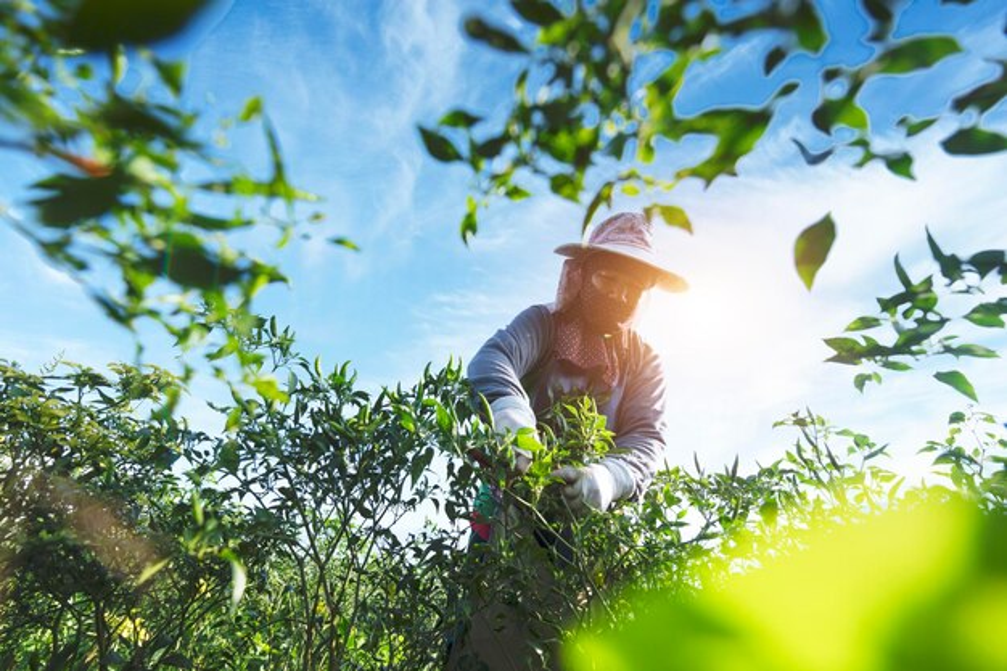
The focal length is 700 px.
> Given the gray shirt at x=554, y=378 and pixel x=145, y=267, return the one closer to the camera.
Pixel x=145, y=267
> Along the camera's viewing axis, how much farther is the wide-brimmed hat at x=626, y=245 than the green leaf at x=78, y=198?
1377 millimeters
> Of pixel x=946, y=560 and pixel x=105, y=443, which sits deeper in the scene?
Pixel x=105, y=443
